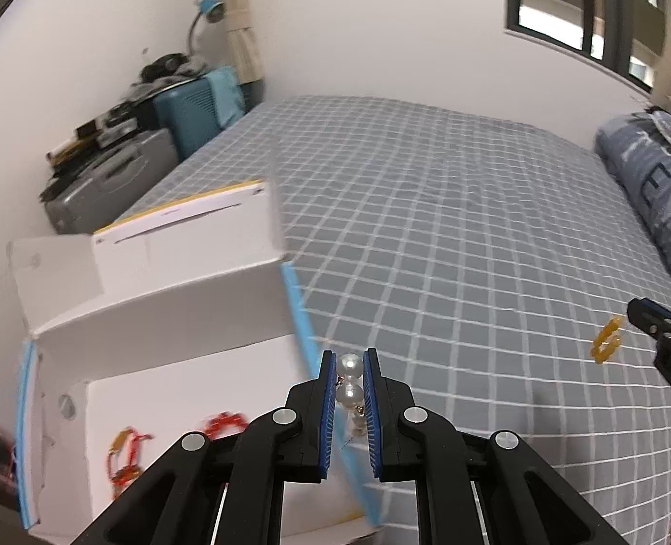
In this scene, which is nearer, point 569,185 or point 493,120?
point 569,185

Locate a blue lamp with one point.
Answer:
[208,11]

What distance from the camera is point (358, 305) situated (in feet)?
1.250

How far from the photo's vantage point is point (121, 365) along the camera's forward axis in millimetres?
288

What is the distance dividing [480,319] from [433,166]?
0.492 metres

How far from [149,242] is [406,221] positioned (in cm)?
46.1

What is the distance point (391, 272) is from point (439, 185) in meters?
0.334

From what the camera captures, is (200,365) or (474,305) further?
(474,305)

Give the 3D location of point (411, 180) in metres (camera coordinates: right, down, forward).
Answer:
(0.176, -0.216, 0.650)

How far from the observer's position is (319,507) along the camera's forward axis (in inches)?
8.23

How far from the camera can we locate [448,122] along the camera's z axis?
0.882 m

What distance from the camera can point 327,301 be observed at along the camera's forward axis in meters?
0.387

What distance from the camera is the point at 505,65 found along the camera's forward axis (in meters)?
0.740

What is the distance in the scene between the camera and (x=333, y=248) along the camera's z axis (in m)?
0.474

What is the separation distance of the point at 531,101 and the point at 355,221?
933 mm

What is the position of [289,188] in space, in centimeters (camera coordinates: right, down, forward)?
(-10.3, -18.9, 64.0)

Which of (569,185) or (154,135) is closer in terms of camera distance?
(569,185)

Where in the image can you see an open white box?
(173, 311)

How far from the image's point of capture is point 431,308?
37.5cm
